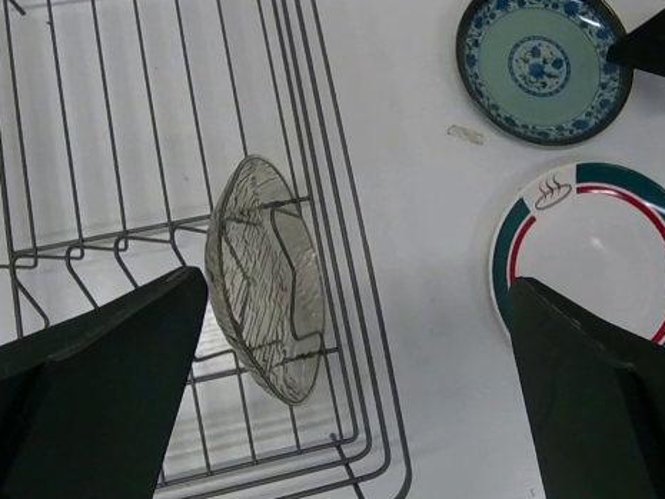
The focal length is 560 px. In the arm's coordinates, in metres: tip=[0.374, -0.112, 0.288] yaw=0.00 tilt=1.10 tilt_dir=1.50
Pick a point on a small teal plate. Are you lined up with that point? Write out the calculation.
Small teal plate: at (537, 36)
Spot straight below the gripper: (322, 321)
Offset right in the picture ≈ 0.172 m
Offset up in the picture ≈ 0.236 m
Picture right, in the arm's axes = (cos(yaw), sin(yaw)) = (cos(0.00), sin(0.00)) = (1.000, 0.000)
Picture up, in the arm's axes = (-sin(yaw), cos(yaw)) = (0.000, 1.000)
Move = offset right * picture right + offset up * picture up = 0.172 * (1.000, 0.000) + 0.236 * (0.000, 1.000) = (0.172, 0.236) m
Target = tip + move = (0.374, -0.112) + (0.172, 0.236) = (0.546, 0.124) m
Distance to move = sqrt(0.172^2 + 0.236^2) = 0.292 m
Lined up (within 0.02 m)? 0.292 >= 0.02, so no
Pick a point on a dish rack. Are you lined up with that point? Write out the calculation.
Dish rack: at (113, 55)
Spot straight below the gripper: (322, 321)
Offset right in the picture ≈ -0.166 m
Offset up in the picture ≈ 0.198 m
Picture right, in the arm's axes = (cos(yaw), sin(yaw)) = (cos(0.00), sin(0.00)) = (1.000, 0.000)
Picture up, in the arm's axes = (-sin(yaw), cos(yaw)) = (0.000, 1.000)
Move = offset right * picture right + offset up * picture up = -0.166 * (1.000, 0.000) + 0.198 * (0.000, 1.000) = (-0.166, 0.198) m
Target = tip + move = (0.374, -0.112) + (-0.166, 0.198) = (0.208, 0.086) m
Distance to move = sqrt((-0.166)^2 + 0.198^2) = 0.258 m
Lined up (within 0.02 m)? 0.258 >= 0.02, so no
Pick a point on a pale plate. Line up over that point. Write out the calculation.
Pale plate: at (597, 230)
Spot straight below the gripper: (322, 321)
Offset right in the picture ≈ 0.216 m
Offset up in the picture ≈ 0.072 m
Picture right, in the arm's axes = (cos(yaw), sin(yaw)) = (cos(0.00), sin(0.00)) = (1.000, 0.000)
Picture up, in the arm's axes = (-sin(yaw), cos(yaw)) = (0.000, 1.000)
Move = offset right * picture right + offset up * picture up = 0.216 * (1.000, 0.000) + 0.072 * (0.000, 1.000) = (0.216, 0.072) m
Target = tip + move = (0.374, -0.112) + (0.216, 0.072) = (0.590, -0.040) m
Distance to move = sqrt(0.216^2 + 0.072^2) = 0.228 m
Lined up already (within 0.02 m)? 0.228 >= 0.02, so no
